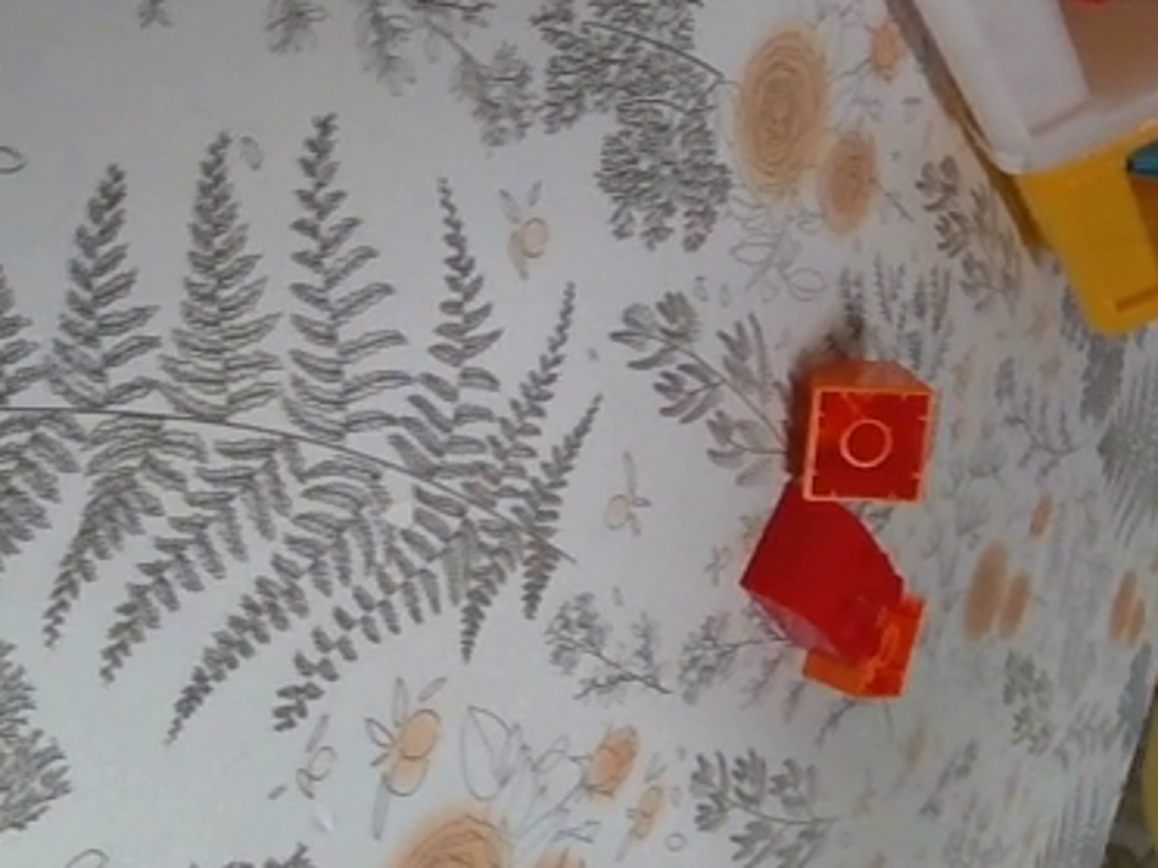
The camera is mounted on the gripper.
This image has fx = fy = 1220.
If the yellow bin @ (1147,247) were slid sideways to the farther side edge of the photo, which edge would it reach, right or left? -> left
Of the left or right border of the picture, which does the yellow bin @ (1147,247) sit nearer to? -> right
